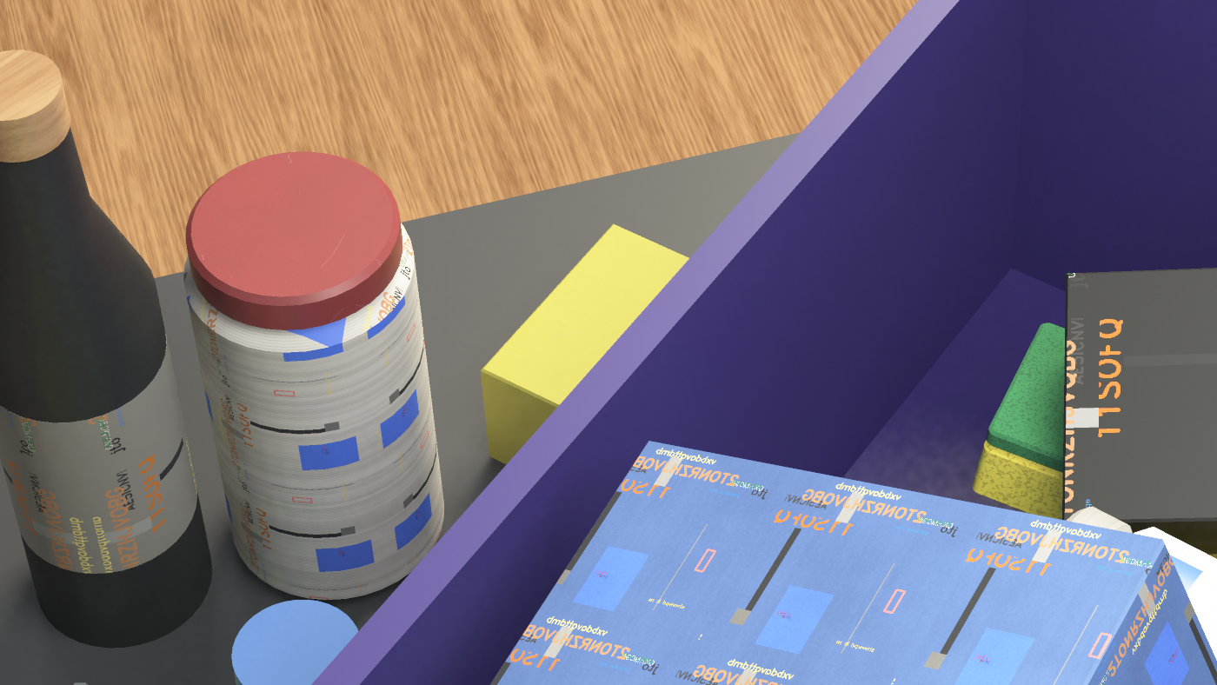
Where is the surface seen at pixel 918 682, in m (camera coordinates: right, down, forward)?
(0.078, 0.086, 0.887)

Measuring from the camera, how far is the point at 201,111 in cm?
222.4

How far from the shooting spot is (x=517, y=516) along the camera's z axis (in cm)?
99.7

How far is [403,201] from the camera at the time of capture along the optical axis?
85.16 inches

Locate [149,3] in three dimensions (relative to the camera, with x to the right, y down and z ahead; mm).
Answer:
(-299, -221, 2295)

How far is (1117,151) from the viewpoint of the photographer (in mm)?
1202

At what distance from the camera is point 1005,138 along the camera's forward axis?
121.5cm

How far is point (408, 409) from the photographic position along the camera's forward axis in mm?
1137

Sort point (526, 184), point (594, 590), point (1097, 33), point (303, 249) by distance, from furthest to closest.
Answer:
point (526, 184) > point (1097, 33) > point (303, 249) > point (594, 590)

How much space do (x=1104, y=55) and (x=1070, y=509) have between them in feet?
0.66

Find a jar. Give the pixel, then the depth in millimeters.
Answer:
(315,374), 1099 millimeters

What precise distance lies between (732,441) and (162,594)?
0.662 feet

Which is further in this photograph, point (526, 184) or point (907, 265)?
point (526, 184)

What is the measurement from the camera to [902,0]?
2266 mm

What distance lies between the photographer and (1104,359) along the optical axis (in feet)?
3.46

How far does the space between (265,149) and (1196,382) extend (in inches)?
48.17

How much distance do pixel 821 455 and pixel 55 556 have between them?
256 mm

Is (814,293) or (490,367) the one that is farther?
(490,367)
